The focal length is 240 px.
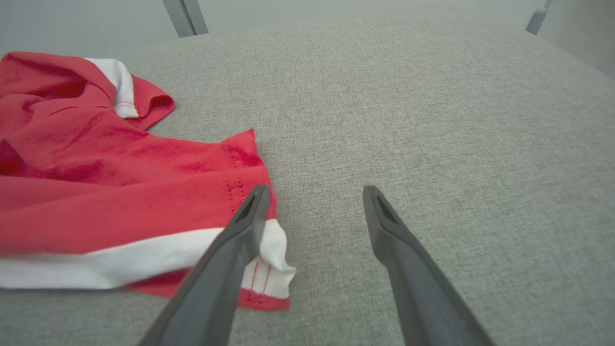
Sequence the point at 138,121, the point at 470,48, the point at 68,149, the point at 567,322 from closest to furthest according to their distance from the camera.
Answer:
the point at 567,322, the point at 68,149, the point at 138,121, the point at 470,48

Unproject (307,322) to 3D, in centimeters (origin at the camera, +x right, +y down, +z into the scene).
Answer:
(0.0, 6.2, 9.7)

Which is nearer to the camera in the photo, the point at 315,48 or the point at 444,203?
the point at 444,203

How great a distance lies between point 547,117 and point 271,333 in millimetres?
211

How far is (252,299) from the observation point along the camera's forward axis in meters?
0.101

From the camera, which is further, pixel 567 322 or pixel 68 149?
pixel 68 149

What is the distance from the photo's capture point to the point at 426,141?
0.149m

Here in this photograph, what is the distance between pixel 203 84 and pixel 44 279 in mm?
166

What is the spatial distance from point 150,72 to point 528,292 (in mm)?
321

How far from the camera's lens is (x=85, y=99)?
158 mm

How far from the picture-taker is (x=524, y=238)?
0.352 feet

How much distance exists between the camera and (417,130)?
0.156 m

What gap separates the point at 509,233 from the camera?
0.359 feet

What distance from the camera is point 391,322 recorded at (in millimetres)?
92

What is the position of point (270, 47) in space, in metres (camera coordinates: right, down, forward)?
(-0.039, -0.131, 0.250)

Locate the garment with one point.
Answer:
[96, 192]

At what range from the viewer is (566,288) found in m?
0.093

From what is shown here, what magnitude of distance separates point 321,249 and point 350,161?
57 mm
